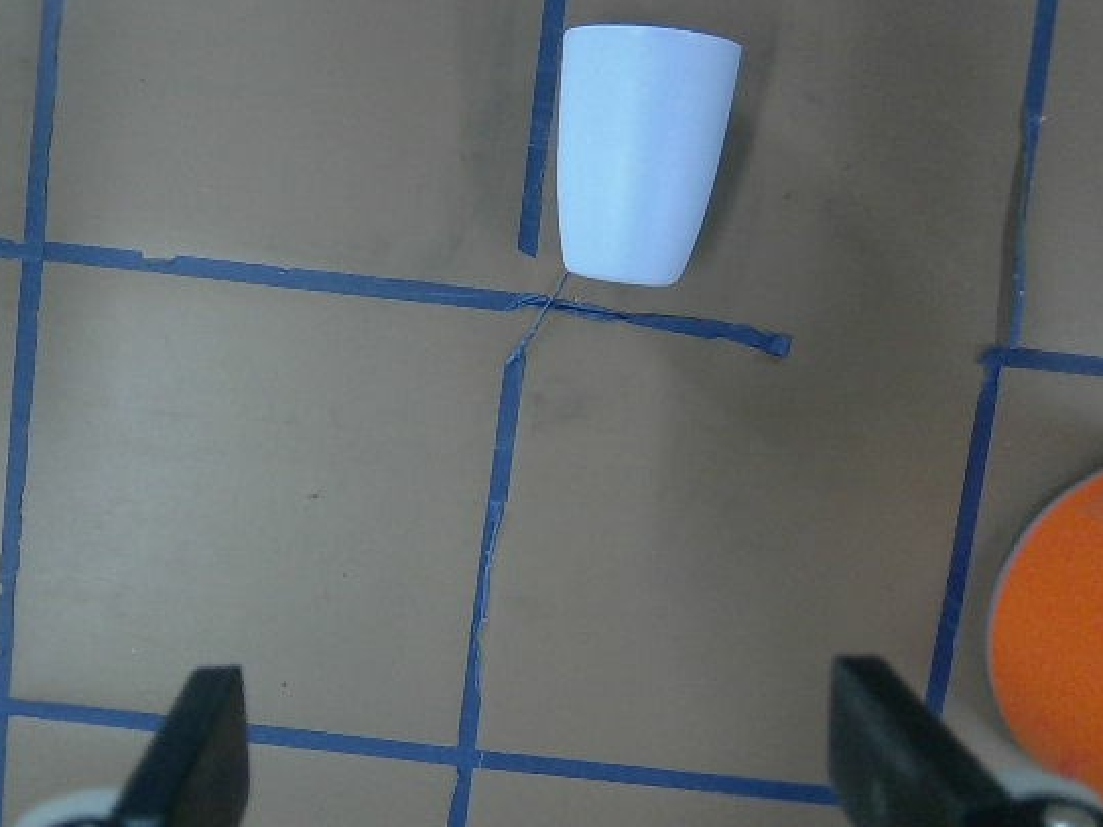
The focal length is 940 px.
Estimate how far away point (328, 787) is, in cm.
49.0
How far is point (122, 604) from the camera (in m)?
0.482
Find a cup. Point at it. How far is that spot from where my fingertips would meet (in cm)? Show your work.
Where the fingertips would meet: at (531, 682), depth ≈ 16.0 cm
Cup: at (644, 104), depth ≈ 39.0 cm
Forward = object depth - fingertip depth = 39.0 - 16.0 = 23.0 cm
Right of the fingertips ≈ 6.4 cm
Down from the fingertips ≈ -15.6 cm
Straight-line distance = sqrt(forward^2 + right^2 + down^2) = sqrt(23.0^2 + 6.4^2 + (-15.6)^2) = 28.5 cm
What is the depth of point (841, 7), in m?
0.452
